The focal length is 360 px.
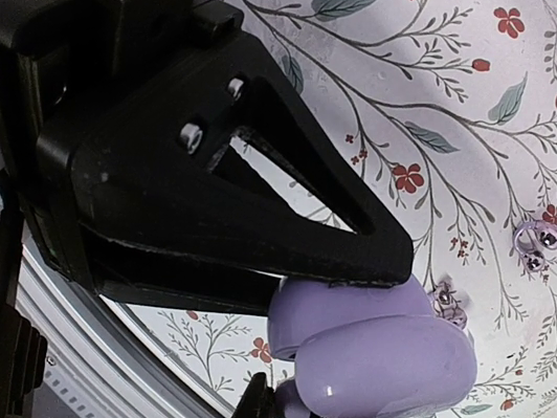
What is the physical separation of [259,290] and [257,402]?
0.032 metres

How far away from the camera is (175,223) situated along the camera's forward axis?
65 mm

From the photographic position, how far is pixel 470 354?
2.52 inches

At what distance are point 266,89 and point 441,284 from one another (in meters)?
0.143

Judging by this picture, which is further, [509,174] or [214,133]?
[509,174]

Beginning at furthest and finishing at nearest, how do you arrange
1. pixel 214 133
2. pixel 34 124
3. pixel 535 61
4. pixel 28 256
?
1. pixel 28 256
2. pixel 535 61
3. pixel 214 133
4. pixel 34 124

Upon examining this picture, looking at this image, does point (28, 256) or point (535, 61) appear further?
point (28, 256)

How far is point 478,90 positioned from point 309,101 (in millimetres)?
83

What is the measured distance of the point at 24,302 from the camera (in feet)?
0.791

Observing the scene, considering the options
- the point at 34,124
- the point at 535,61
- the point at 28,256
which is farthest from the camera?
the point at 28,256

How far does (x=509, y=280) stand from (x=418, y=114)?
107mm

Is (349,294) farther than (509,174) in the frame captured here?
No

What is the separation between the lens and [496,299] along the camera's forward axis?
6.79 inches

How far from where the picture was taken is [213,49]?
8.3cm

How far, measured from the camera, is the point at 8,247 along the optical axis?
0.203 ft

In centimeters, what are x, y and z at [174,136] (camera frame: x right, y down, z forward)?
(-2.0, -1.4, 6.5)

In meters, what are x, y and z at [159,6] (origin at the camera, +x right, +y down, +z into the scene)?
(-0.025, -0.042, 0.063)

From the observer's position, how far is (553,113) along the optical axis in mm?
139

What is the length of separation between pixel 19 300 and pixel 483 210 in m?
0.343

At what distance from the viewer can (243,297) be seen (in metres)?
0.095

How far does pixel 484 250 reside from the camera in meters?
0.166

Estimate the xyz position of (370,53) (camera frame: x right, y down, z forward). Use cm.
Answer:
(4.2, -7.1, 15.0)

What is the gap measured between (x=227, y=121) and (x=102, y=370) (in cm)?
25.5
